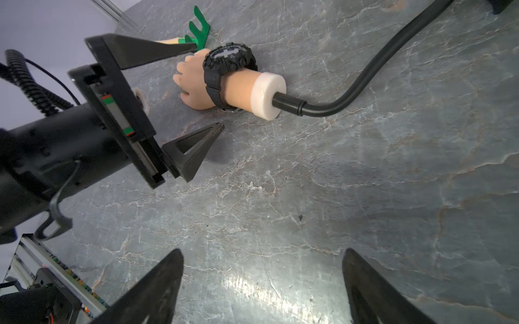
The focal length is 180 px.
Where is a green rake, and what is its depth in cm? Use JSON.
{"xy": [202, 37], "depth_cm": 34.0}
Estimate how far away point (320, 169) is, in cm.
19.1
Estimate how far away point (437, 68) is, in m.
0.17
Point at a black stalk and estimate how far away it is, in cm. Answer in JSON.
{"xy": [365, 75], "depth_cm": 18.2}
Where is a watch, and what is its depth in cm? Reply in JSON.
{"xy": [228, 60], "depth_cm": 20.4}
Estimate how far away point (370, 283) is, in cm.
7.2
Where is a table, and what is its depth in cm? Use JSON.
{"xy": [351, 196], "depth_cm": 17.2}
